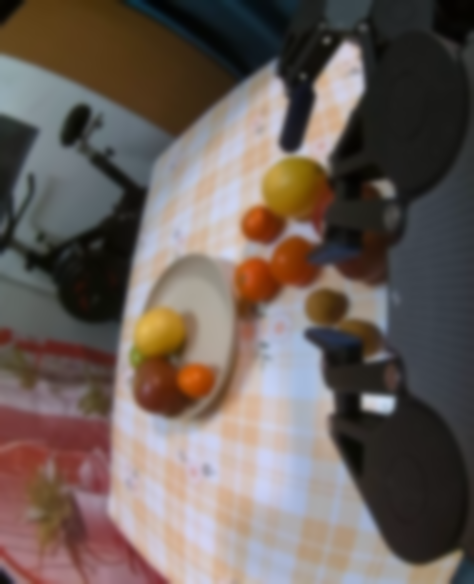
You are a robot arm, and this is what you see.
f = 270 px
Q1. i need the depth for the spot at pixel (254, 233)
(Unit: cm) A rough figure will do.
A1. Roughly 26 centimetres.

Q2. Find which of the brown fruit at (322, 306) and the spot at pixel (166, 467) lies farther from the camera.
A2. The spot at pixel (166, 467).

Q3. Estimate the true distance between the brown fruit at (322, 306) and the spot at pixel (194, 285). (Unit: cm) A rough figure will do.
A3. Roughly 19 centimetres.

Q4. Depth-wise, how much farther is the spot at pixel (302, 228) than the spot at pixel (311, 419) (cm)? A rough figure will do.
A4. Roughly 6 centimetres.

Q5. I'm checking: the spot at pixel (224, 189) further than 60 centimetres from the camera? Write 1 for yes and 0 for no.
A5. 0

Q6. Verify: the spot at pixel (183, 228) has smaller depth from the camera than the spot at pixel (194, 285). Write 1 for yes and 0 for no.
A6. 0

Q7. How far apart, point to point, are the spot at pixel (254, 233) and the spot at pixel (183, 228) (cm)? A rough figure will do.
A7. Roughly 19 centimetres.

